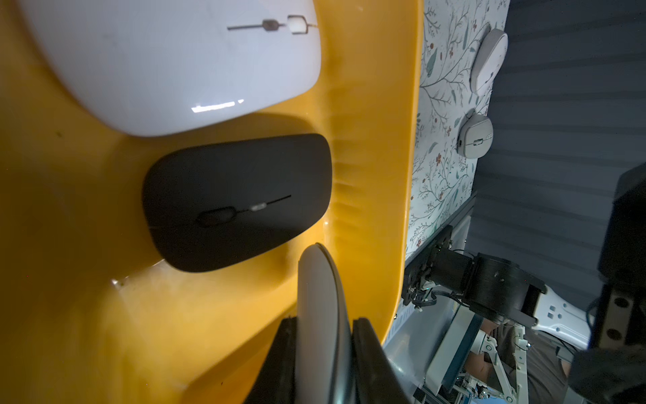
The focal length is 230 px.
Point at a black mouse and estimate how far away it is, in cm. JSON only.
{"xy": [232, 198], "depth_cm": 10.0}
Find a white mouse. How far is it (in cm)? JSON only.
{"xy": [492, 51], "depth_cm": 34.1}
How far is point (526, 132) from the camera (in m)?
0.503
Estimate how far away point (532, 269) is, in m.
0.571
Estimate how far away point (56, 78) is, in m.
0.074
